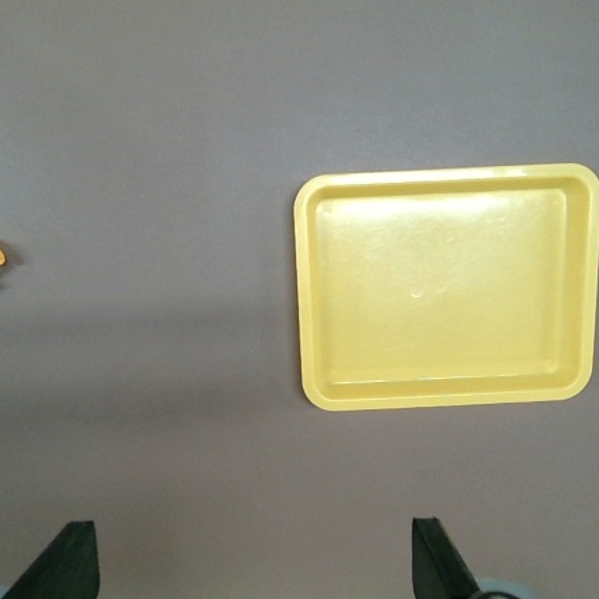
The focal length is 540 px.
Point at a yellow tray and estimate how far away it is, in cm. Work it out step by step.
Location: (446, 282)
Opposite edges: (299, 294), (595, 280)
Span in the image = sqrt((595 - 299)^2 + (294 - 280)^2) = 296 px
Physical span ≈ 33.3 cm
Depth = focal length * physical span / span in the image = 540 * 33.3 / 296 = 60.8 cm
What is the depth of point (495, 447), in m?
0.656
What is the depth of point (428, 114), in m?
0.583
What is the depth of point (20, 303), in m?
0.626
